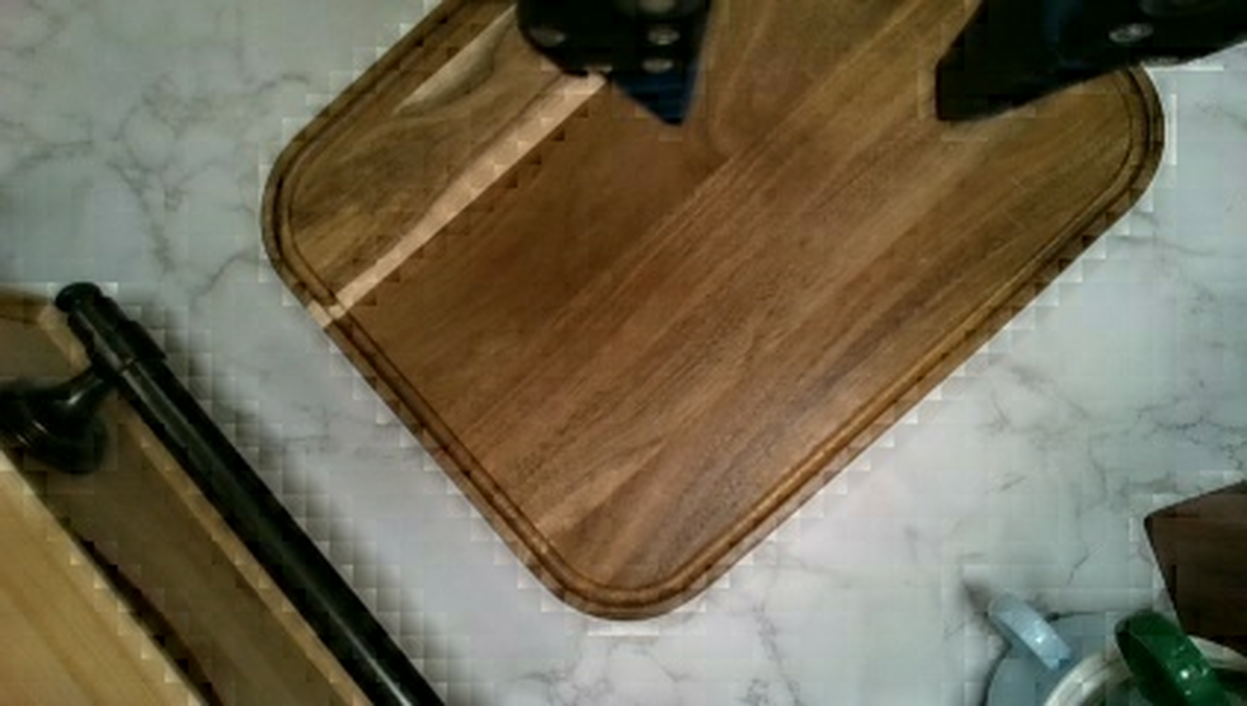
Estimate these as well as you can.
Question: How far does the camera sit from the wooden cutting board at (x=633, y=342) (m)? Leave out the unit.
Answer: 0.454

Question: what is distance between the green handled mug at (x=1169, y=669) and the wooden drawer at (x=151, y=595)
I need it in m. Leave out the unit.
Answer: 0.375

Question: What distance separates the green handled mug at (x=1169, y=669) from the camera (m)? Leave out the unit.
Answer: 0.294

